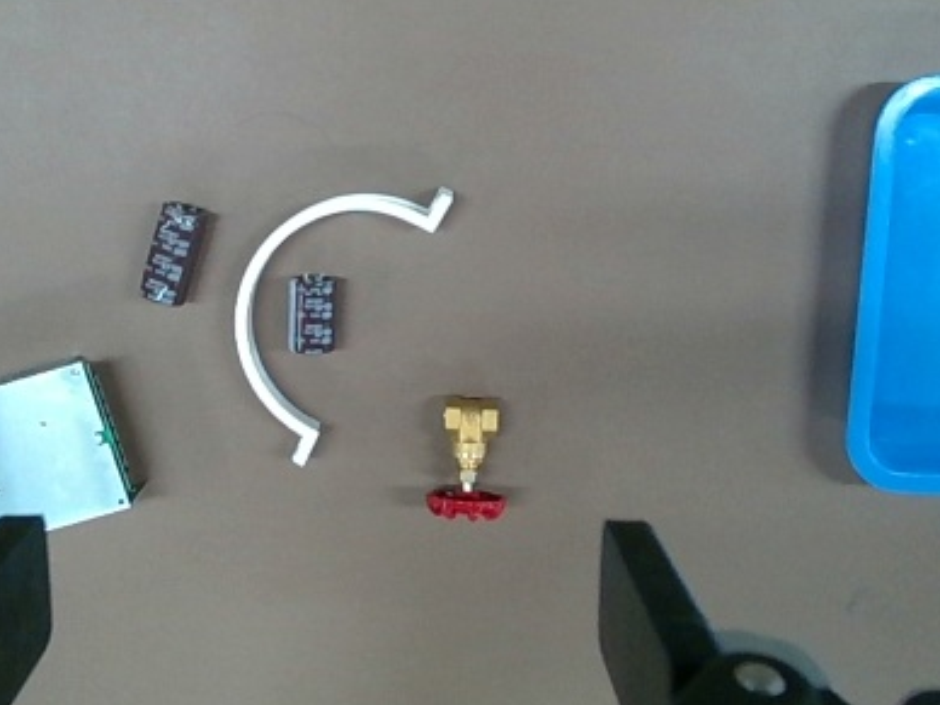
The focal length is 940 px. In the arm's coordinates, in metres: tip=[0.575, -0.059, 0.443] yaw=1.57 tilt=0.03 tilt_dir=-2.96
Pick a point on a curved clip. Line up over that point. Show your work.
Curved clip: pixel (357, 204)
Where the gripper would land: (372, 271)
Error right in the image ≈ -0.008 m
Error up in the image ≈ 0.045 m
Image right, in the arm's axes = (cos(yaw), sin(yaw)) = (cos(1.57), sin(1.57)) = (0.001, 1.000)
Image up, in the arm's axes = (-sin(yaw), cos(yaw)) = (-1.000, 0.001)
Move = error right × image right + error up × image up = -0.008 × (0.001, 1.000) + 0.045 × (-1.000, 0.001) = (-0.045, -0.008) m
Goal = tip + move = (0.575, -0.059) + (-0.045, -0.008) = (0.530, -0.067) m
Length of the move = √((-0.045)² + (-0.008)²) = 0.046 m
Lined up before moving (within 0.02 m)? 0.046 ≥ 0.02, so no
